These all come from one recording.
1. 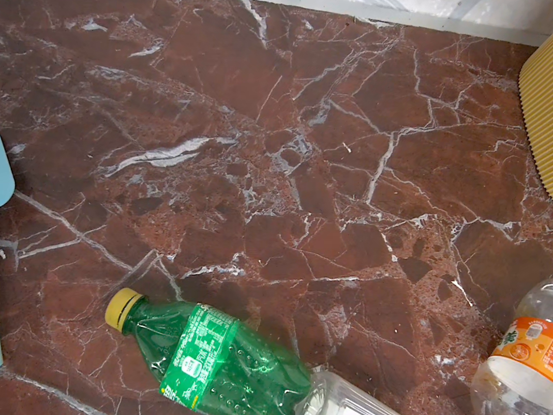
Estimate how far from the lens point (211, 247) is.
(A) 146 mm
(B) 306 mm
B
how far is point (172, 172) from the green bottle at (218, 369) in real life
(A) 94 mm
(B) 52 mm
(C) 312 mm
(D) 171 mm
D
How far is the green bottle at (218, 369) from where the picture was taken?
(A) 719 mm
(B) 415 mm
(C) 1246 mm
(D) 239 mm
D
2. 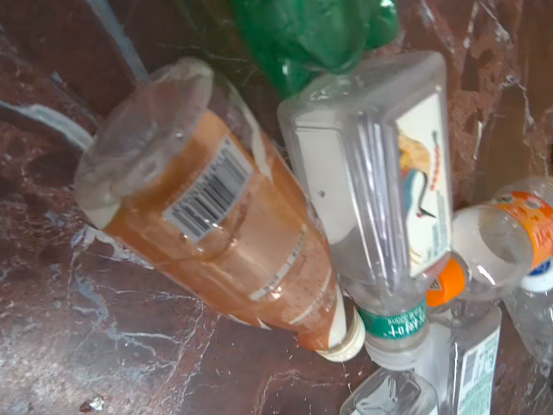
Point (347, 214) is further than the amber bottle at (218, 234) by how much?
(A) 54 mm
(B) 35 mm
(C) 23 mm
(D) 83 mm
A
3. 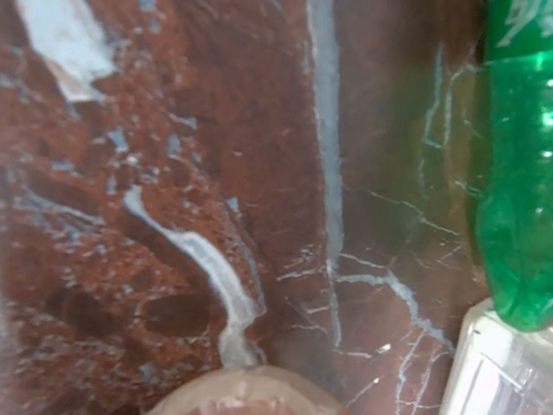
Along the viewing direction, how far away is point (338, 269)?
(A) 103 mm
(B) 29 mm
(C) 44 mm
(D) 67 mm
A
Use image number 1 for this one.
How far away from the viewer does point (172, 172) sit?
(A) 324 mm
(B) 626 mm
A
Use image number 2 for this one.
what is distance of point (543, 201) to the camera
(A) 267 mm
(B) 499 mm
A
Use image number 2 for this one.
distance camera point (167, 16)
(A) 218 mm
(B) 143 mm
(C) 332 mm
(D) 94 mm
B
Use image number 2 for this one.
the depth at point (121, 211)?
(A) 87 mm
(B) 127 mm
A
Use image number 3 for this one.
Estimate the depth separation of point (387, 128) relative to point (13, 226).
30 mm
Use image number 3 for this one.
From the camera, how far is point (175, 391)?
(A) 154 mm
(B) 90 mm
B
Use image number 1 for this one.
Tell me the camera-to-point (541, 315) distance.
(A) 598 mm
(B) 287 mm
B
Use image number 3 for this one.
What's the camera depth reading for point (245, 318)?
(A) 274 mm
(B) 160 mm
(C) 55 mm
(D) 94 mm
D
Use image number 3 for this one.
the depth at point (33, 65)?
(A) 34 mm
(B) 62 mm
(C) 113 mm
B
